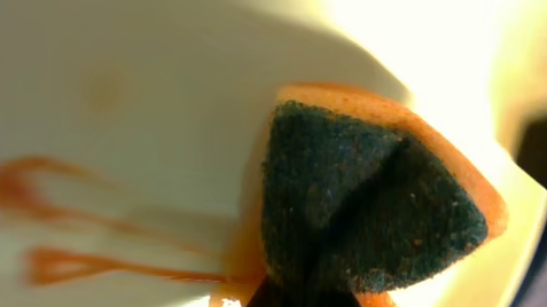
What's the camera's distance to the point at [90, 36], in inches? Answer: Close to 2.8in.
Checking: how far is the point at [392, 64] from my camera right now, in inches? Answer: Depth: 3.6in.
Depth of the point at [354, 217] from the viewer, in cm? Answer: The camera is 7.7cm from the point at [354, 217].
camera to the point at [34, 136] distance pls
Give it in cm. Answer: Maybe 7.3cm.
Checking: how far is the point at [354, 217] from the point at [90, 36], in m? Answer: My estimate is 0.062m.
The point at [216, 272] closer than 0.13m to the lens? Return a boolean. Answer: true
